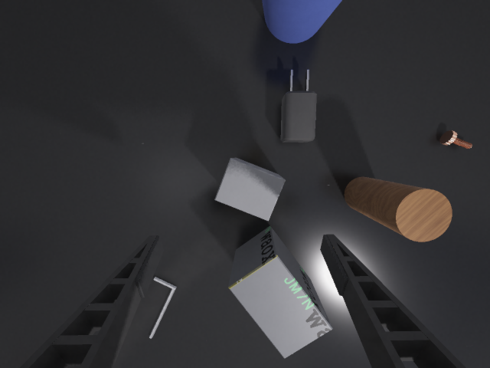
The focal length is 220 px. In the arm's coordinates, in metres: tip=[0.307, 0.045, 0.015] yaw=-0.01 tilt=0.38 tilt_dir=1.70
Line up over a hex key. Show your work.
Hex key: pixel (165, 304)
Spot straight below the gripper: (247, 209)
Offset right in the picture: about -0.081 m
Offset up in the picture: about -0.096 m
Picture right, in the arm's axes = (cos(yaw), sin(yaw)) = (cos(-0.01), sin(-0.01)) = (1.000, -0.010)
Picture up, in the arm's axes = (-sin(yaw), cos(yaw)) = (0.010, 1.000)
Move = offset right * picture right + offset up * picture up = -0.081 * (1.000, -0.010) + (-0.096) * (0.010, 1.000) = (-0.082, -0.095) m
Target = tip + move = (0.307, 0.045) + (-0.082, -0.095) = (0.225, -0.050) m
Length of the move = sqrt((-0.082)^2 + (-0.095)^2) = 0.125 m
Lined up before moving (within 0.02 m)? 0.125 >= 0.02, so no
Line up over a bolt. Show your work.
Bolt: pixel (452, 138)
Spot straight below the gripper: (247, 209)
Offset right in the picture: about 0.168 m
Offset up in the picture: about 0.064 m
Picture right, in the arm's axes = (cos(yaw), sin(yaw)) = (cos(-0.01), sin(-0.01)) = (1.000, -0.010)
Picture up, in the arm's axes = (-sin(yaw), cos(yaw)) = (0.010, 1.000)
Move = offset right * picture right + offset up * picture up = 0.168 * (1.000, -0.010) + 0.064 * (0.010, 1.000) = (0.169, 0.062) m
Target = tip + move = (0.307, 0.045) + (0.169, 0.062) = (0.476, 0.107) m
Length of the move = sqrt(0.169^2 + 0.062^2) = 0.180 m
Lined up before moving (within 0.02 m)? 0.180 >= 0.02, so no
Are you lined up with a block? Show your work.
Block: pixel (249, 188)
Spot straight below the gripper: (247, 209)
Offset right in the picture: about 0.004 m
Offset up in the picture: about 0.028 m
Picture right, in the arm's axes = (cos(yaw), sin(yaw)) = (cos(-0.01), sin(-0.01)) = (1.000, -0.010)
Picture up, in the arm's axes = (-sin(yaw), cos(yaw)) = (0.010, 1.000)
Move = offset right * picture right + offset up * picture up = 0.004 * (1.000, -0.010) + 0.028 * (0.010, 1.000) = (0.004, 0.028) m
Target = tip + move = (0.307, 0.045) + (0.004, 0.028) = (0.311, 0.073) m
Length of the move = sqrt(0.004^2 + 0.028^2) = 0.028 m
Lined up (within 0.02 m)? 0.028 >= 0.02, so no
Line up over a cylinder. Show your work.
Cylinder: pixel (401, 207)
Spot straight below the gripper: (247, 209)
Offset right in the picture: about 0.092 m
Offset up in the picture: about 0.021 m
Picture right, in the arm's axes = (cos(yaw), sin(yaw)) = (cos(-0.01), sin(-0.01)) = (1.000, -0.010)
Picture up, in the arm's axes = (-sin(yaw), cos(yaw)) = (0.010, 1.000)
Move = offset right * picture right + offset up * picture up = 0.092 * (1.000, -0.010) + 0.021 * (0.010, 1.000) = (0.092, 0.020) m
Target = tip + move = (0.307, 0.045) + (0.092, 0.020) = (0.399, 0.065) m
Length of the move = sqrt(0.092^2 + 0.020^2) = 0.094 m
Lined up before moving (within 0.02 m)? 0.094 >= 0.02, so no
